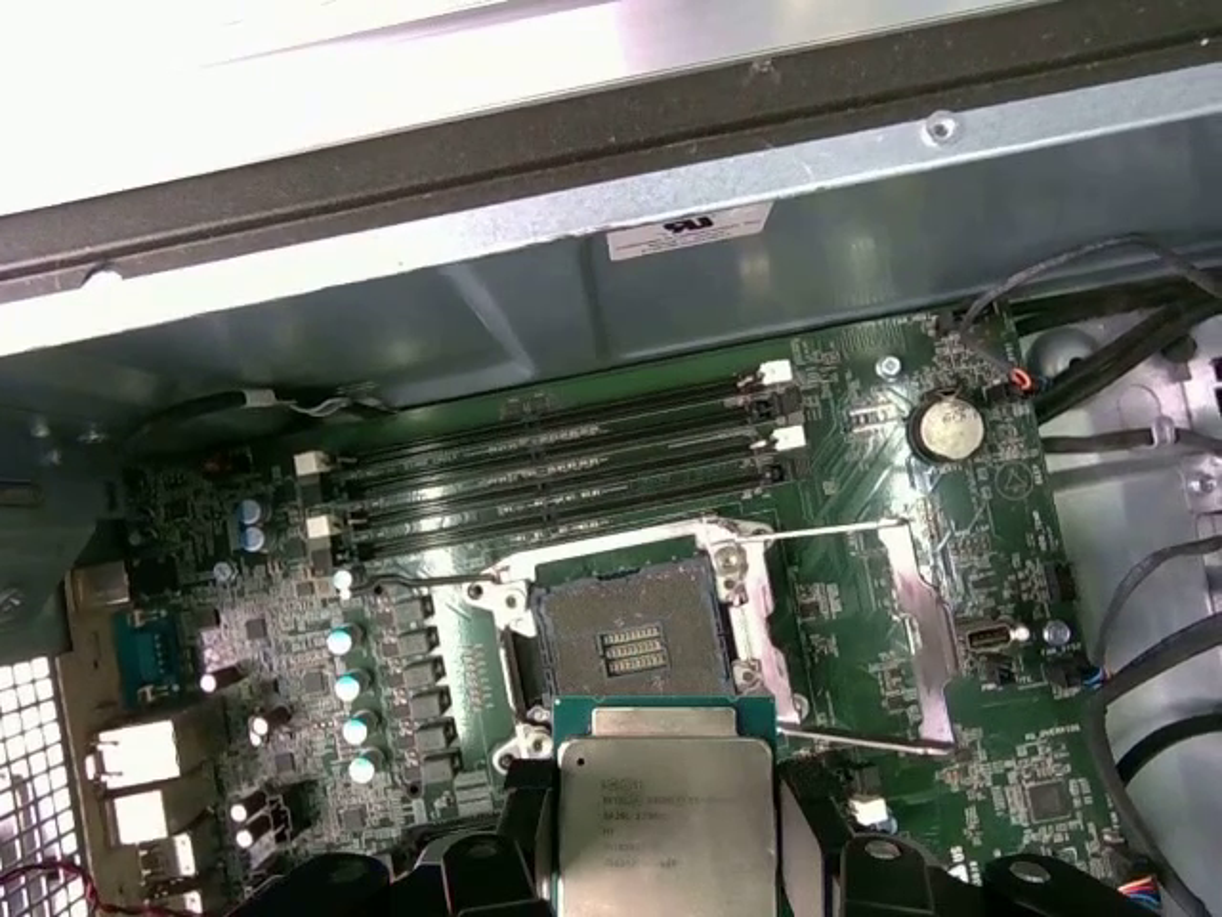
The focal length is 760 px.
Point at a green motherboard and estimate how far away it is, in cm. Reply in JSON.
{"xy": [871, 444], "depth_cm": 24.6}
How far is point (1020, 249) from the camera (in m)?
0.19
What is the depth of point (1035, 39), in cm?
9.9
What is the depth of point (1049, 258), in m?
0.21
